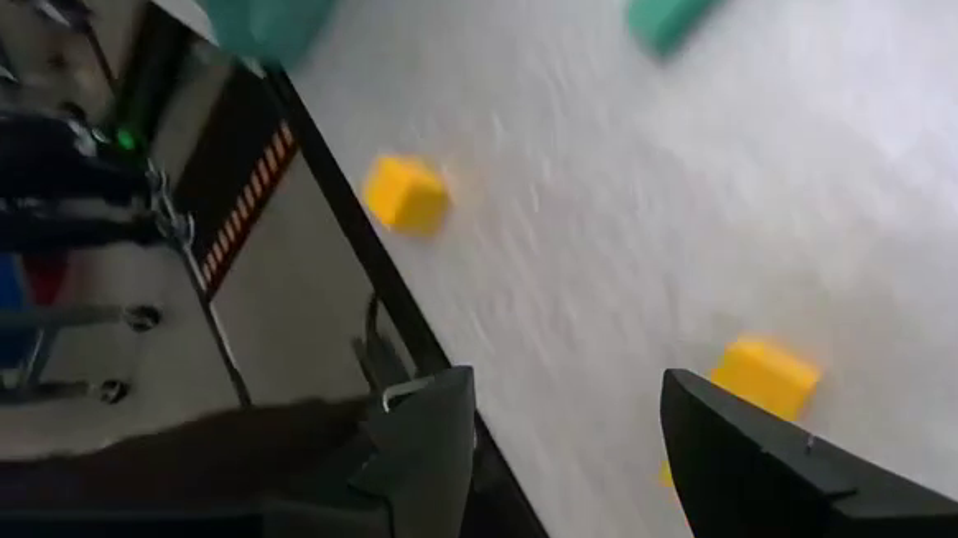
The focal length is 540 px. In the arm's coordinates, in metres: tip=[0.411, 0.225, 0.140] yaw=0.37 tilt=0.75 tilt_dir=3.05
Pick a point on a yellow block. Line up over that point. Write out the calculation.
Yellow block: at (762, 377)
Going straight down, the gripper lands at: (764, 330)
Error right in the picture ≈ 0.008 m
Error up in the picture ≈ -0.014 m
Picture right, in the arm's axes = (cos(yaw), sin(yaw)) = (cos(0.37), sin(0.37)) = (0.932, 0.362)
Picture up, in the arm's axes = (-sin(yaw), cos(yaw)) = (-0.362, 0.932)
Move = error right · picture right + error up · picture up = 0.008 · (0.932, 0.362) + (-0.014) · (-0.362, 0.932) = (0.013, -0.010) m
Target = tip + move = (0.411, 0.225) + (0.013, -0.010) = (0.424, 0.215) m
Distance to move = √(0.013² + (-0.010)²) = 0.016 m
Lined up before the move (within 0.02 m)? 0.016 < 0.02, so yes
